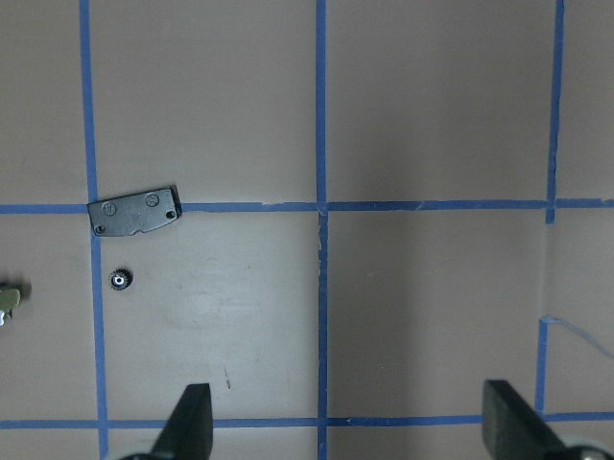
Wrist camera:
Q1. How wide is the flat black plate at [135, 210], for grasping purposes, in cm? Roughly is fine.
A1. 4

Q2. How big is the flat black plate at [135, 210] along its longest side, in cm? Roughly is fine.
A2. 9

